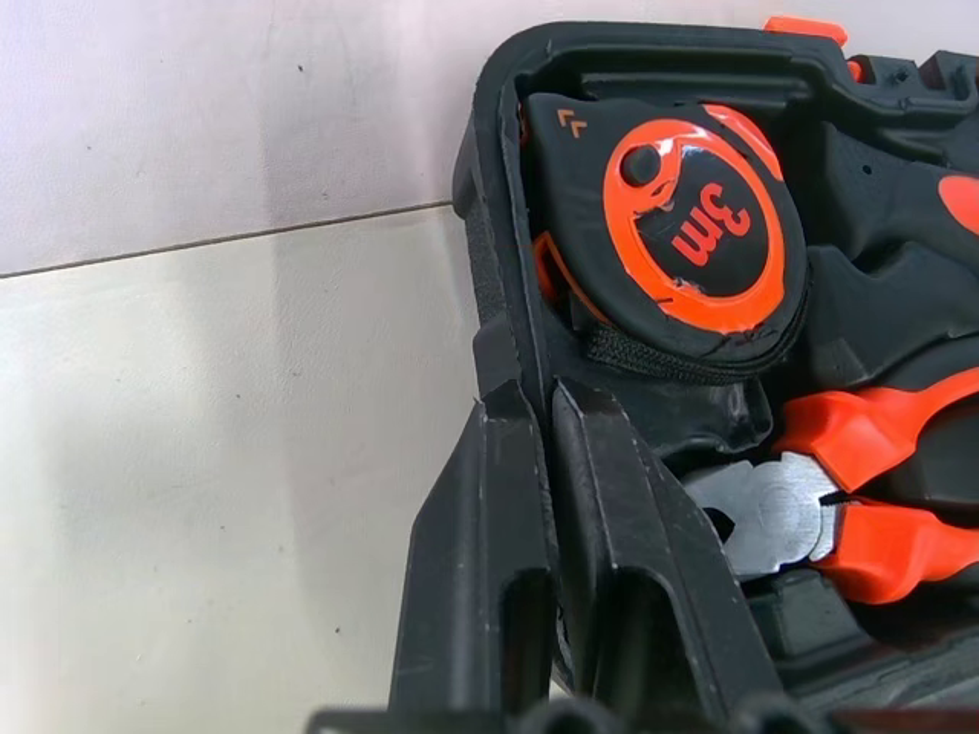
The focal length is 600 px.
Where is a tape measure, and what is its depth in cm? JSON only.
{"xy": [670, 225], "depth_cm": 10.5}
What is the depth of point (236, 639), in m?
0.109
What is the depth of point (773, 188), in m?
0.116
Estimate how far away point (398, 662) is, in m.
0.056
